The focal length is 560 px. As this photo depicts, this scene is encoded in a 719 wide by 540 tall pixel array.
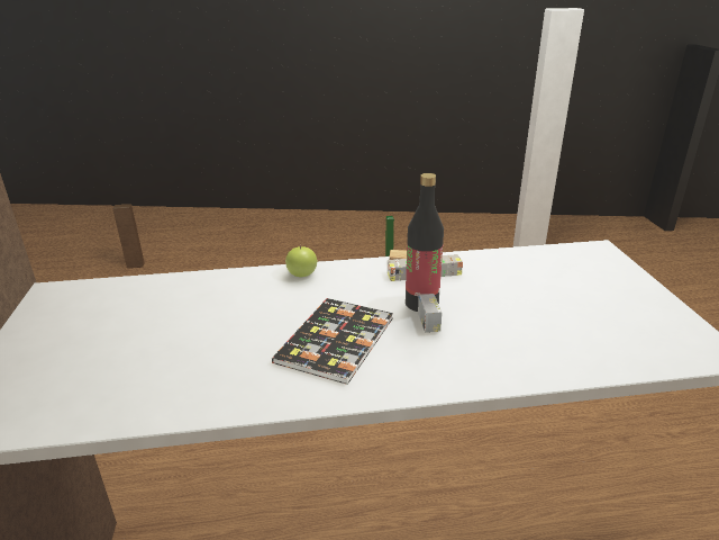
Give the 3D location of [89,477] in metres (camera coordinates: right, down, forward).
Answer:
(-0.777, 0.596, 1.618)

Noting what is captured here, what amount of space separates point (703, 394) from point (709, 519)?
25.86 inches

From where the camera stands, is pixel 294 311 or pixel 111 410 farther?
pixel 294 311

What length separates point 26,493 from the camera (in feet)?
4.111

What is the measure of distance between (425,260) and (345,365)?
28.3 cm

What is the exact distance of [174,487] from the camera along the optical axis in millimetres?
1933

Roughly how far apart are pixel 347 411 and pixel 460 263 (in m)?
0.540

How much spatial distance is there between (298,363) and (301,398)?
8.3cm

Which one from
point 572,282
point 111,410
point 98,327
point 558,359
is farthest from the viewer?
point 572,282

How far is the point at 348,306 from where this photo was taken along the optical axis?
1.237 meters

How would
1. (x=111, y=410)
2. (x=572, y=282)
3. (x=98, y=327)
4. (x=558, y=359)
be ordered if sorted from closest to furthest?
(x=111, y=410) < (x=558, y=359) < (x=98, y=327) < (x=572, y=282)

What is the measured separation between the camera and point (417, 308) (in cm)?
123.7

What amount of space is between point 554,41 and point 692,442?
182.3 cm

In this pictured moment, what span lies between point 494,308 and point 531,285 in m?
0.149

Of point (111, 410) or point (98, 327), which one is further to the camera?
point (98, 327)

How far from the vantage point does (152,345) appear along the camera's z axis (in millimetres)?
1141

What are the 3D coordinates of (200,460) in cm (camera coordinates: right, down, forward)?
(-57.5, 68.9, 203.6)

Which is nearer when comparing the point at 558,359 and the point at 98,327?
the point at 558,359

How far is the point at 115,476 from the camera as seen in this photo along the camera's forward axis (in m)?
1.978

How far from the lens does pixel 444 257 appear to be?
1.387 metres

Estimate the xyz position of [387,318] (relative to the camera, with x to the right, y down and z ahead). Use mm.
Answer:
(58, 104, 1193)

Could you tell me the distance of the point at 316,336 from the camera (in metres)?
1.139

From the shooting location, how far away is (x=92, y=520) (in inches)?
63.73
